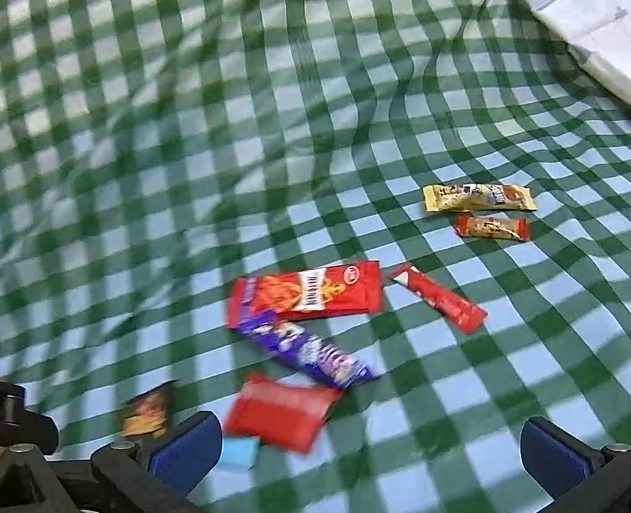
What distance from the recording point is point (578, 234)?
1.263ft

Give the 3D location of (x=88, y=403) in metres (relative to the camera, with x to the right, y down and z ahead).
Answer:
(-0.214, 0.128, 0.377)

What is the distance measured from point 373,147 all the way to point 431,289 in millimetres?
241

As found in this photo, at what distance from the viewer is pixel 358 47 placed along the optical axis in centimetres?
55.8

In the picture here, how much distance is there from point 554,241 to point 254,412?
1.001 feet

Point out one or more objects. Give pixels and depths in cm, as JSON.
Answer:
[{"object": "small red bar", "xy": [492, 228], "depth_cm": 42.1}, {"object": "red packet", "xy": [281, 412], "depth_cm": 31.0}, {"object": "yellow bar", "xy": [478, 197], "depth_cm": 44.6}, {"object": "thin red stick", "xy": [438, 297], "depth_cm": 36.8}]

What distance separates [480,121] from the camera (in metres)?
0.581

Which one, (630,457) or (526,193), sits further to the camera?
(526,193)

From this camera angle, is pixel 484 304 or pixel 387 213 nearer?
pixel 484 304

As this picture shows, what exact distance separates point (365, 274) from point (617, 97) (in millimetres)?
507

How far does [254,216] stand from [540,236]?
11.90 inches

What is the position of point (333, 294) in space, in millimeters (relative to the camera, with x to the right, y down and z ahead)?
(15, 33, 404)

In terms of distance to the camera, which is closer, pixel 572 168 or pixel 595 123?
pixel 572 168

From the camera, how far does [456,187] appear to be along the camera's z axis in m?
0.454

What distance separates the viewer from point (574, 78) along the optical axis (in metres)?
0.613

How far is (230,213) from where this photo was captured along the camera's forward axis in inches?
19.76

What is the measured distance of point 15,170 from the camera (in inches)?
20.98

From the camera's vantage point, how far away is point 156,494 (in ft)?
0.226
